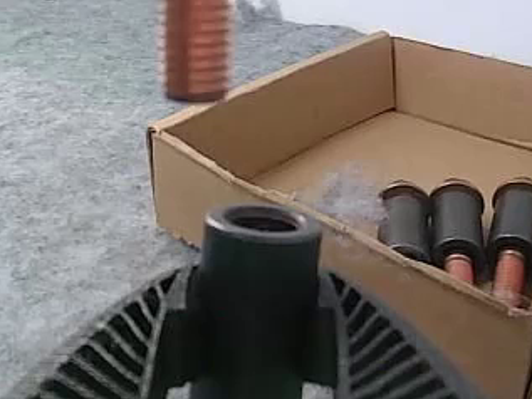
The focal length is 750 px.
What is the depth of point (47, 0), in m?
0.56
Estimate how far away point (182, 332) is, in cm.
11.3
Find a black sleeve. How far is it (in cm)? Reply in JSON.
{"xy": [250, 374], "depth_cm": 11.6}
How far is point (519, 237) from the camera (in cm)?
24.2
